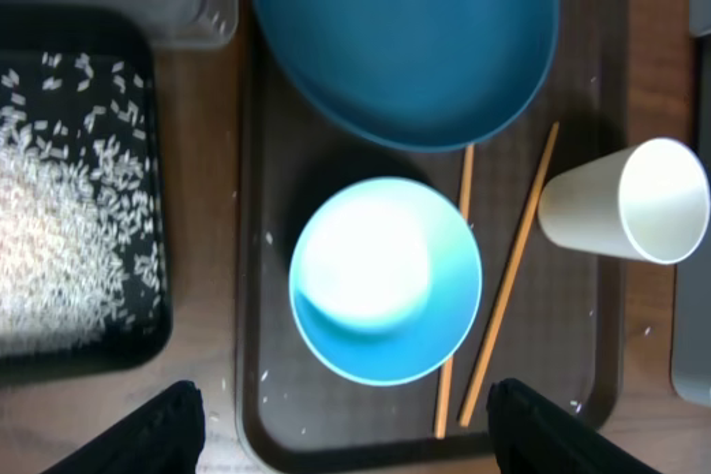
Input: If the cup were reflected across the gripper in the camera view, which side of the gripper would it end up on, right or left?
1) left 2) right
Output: 1) left
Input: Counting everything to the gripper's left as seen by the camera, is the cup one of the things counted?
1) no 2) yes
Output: 1) no
